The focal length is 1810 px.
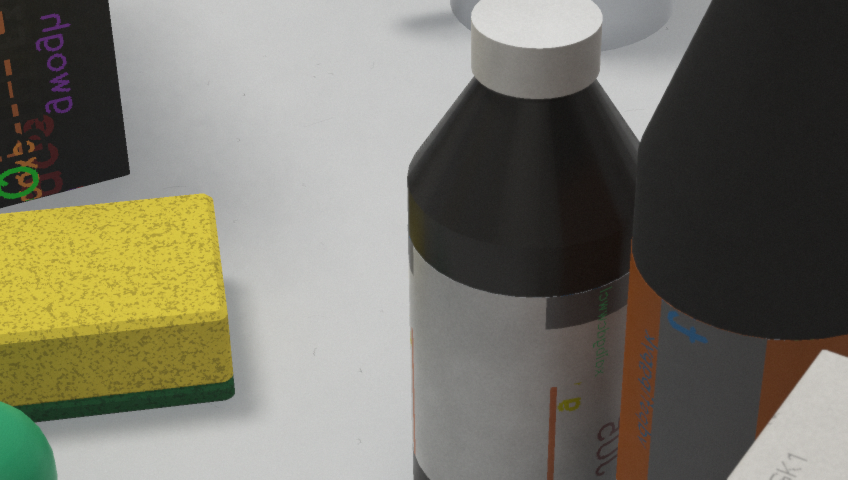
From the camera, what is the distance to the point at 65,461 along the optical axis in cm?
50.2

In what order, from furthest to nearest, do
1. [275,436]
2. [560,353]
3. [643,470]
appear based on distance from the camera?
[275,436], [560,353], [643,470]

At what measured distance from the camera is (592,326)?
16.91 inches

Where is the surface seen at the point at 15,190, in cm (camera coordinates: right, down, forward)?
(-13.7, -1.7, 60.4)

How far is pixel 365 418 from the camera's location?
516 mm

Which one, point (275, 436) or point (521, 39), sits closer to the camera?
point (521, 39)

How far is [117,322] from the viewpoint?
0.502 meters

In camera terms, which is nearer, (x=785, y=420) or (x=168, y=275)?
(x=785, y=420)

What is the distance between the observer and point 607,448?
45.6 cm

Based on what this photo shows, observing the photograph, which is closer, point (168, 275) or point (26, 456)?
point (26, 456)

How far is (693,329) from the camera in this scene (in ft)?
1.198

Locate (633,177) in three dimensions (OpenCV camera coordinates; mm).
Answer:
(49, -15, 423)

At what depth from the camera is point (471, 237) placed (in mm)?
416

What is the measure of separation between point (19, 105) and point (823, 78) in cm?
32.6

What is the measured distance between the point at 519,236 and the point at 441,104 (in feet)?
0.822

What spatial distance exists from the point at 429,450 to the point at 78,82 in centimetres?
20.1

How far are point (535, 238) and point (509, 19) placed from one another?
5.0 cm

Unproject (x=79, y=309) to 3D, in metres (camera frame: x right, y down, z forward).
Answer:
(-0.097, 0.019, 0.506)

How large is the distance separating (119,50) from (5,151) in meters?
0.111

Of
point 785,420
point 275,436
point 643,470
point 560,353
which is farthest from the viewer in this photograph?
point 275,436

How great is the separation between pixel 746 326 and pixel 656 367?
1.11 inches

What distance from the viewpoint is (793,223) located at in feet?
1.127

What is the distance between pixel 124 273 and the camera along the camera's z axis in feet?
1.707
